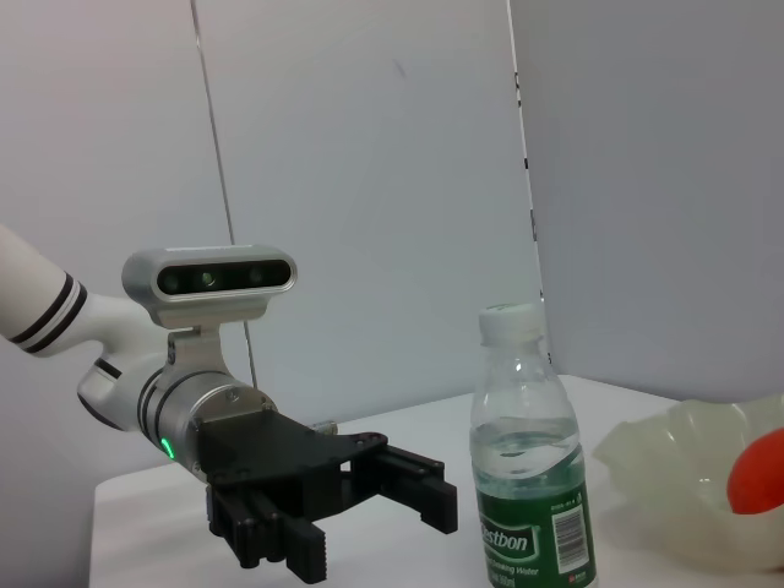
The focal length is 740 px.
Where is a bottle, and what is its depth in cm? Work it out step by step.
Location: (532, 472)
Opposite edges: (470, 456), (580, 443)
Span in the image = sqrt((580 - 470)^2 + (456 - 443)^2) = 111 px
Actual span: about 5.8 cm
Distance from the camera = focal length * actual span / span in the image = 740 * 5.8 / 111 = 38.7 cm
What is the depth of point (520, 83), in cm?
99.1
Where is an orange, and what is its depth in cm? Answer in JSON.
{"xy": [760, 472], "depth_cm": 45.4}
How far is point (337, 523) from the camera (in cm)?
59.2
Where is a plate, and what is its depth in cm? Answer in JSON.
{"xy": [686, 478], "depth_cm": 54.5}
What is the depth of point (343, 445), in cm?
36.3
